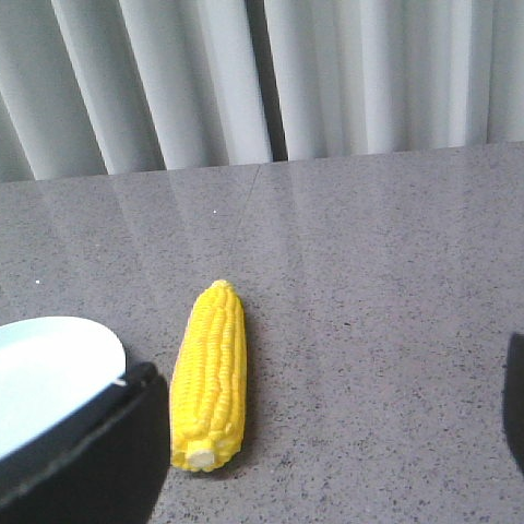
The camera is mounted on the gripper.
[request] What sign is the plate located at column 47, row 365's horizontal offset from centre if leftward counts as positive, negative or positive?
(A) negative
(B) positive
[reply] B
[request] If the gripper moved left, as seen from its wrist camera, would that carry it toward the corn?
(A) yes
(B) no
[reply] A
[request] I want to add a text label beside the corn on its side away from the gripper. Should it go to the right or left of the corn?
(A) left
(B) right
[reply] A
